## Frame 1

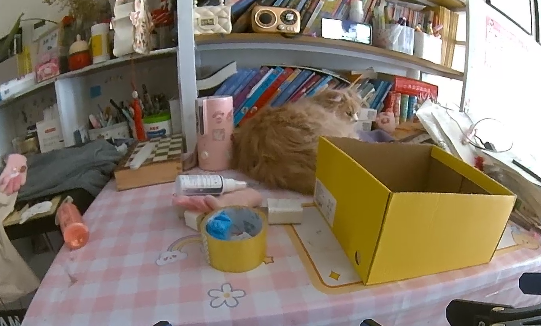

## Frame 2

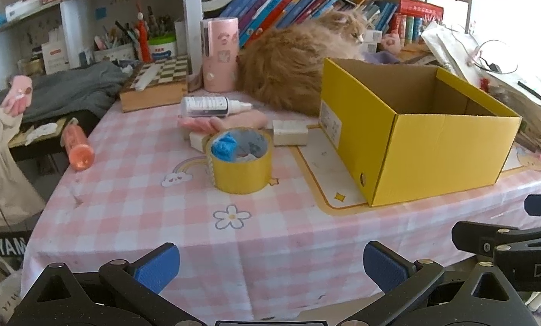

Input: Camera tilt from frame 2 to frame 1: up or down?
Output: up
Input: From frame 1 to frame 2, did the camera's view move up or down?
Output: down
